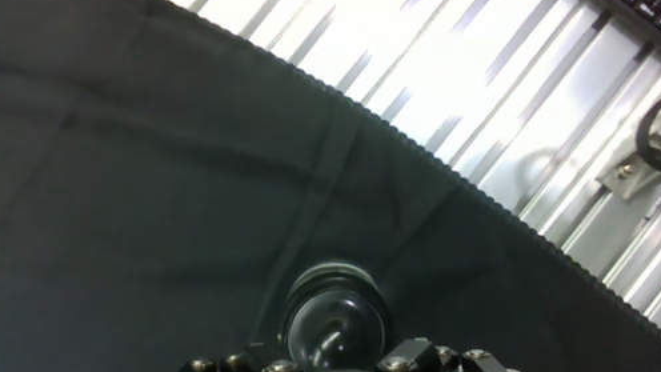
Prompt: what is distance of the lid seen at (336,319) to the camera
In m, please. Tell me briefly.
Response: From the viewpoint of this photo, the lid seen at (336,319) is 0.315m away.

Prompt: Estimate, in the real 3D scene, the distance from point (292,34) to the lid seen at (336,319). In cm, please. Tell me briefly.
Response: The direct distance between point (292,34) and the lid seen at (336,319) works out to 22.0cm.

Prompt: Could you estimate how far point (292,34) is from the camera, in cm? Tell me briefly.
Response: Point (292,34) appears at a camera distance of 43.7cm.

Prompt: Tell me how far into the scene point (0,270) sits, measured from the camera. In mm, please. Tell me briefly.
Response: Point (0,270) sits 433mm from the camera.

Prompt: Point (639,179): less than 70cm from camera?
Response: yes

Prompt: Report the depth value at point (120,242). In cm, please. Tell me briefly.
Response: From the lens, point (120,242) is about 43.3cm away.

